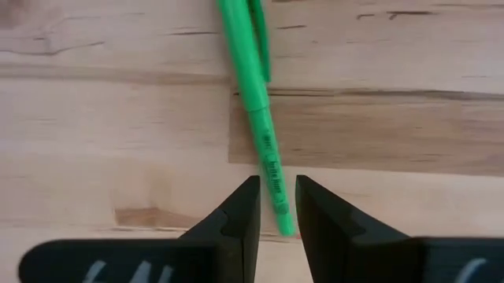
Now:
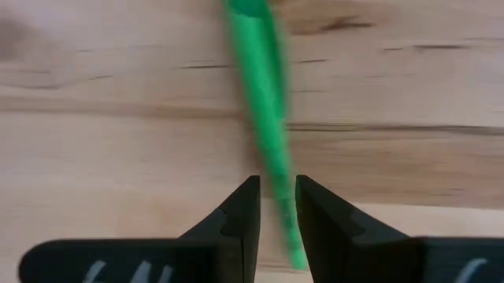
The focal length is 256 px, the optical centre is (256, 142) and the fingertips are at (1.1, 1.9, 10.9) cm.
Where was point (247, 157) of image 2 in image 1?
[236, 122]
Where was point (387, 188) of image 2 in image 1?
[369, 154]
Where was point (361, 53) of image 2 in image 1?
[337, 19]
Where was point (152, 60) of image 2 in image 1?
[142, 28]
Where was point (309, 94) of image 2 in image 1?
[290, 59]
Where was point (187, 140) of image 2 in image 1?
[179, 105]
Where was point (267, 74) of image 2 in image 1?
[253, 46]
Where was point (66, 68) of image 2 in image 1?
[61, 35]
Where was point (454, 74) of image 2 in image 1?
[426, 39]
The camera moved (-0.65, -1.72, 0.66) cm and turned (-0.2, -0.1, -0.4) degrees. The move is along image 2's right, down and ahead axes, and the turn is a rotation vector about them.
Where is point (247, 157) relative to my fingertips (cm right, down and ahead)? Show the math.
Match in image 1: (236, 122)
Lens distortion: small
Without the rotation = (236, 122) rotated by (0.2, 0.1, 0.4) degrees = (237, 121)
Shift in y = 121 - 157 = -36 px
Pixels from centre = 121 - 142 = -21 px
Depth = (focal length * move down - pixels from centre * move ahead) / shift = (256 * (-1.72) - (-21) * 0.66) / (-36) = (-440.32 - (-13.86)) / (-36) = -426.46 / (-36) = 11.8 cm
Right of the camera = (x - centre x) * depth / focal length = (247 - 256) * 11.8 / 256 = -0.4 cm
Down from the camera = (y - centre y) * depth / focal length = (157 - 142) * 11.8 / 256 = 0.7 cm
From the fingertips = (right, down, depth) - fingertips = (-0.4, 0.7, 11.8) - (1.1, 1.9, 10.9) = (-1.5, -1.2, 0.9) cm
Between the fingers? maybe
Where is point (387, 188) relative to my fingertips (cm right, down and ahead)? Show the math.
Match in image 1: (369, 154)
Lens distortion: small
Without the rotation = (369, 154) rotated by (0.2, 0.1, 0.4) degrees = (369, 154)
Shift in y = 154 - 188 = -34 px
Pixels from centre = 154 - 142 = 12 px
Depth = (focal length * move down - pixels from centre * move ahead) / shift = (256 * (-1.72) - 12 * 0.66) / (-34) = (-440.32 - 7.92) / (-34) = -448.24 / (-34) = 13.2 cm
Right of the camera = (x - centre x) * depth / focal length = (387 - 256) * 13.2 / 256 = 6.8 cm
Down from the camera = (y - centre y) * depth / focal length = (188 - 142) * 13.2 / 256 = 2.4 cm
From the fingertips = (right, down, depth) - fingertips = (6.8, 2.4, 13.2) - (1.1, 1.9, 10.9) = (5.7, 0.5, 2.3) cm
Between the fingers? no
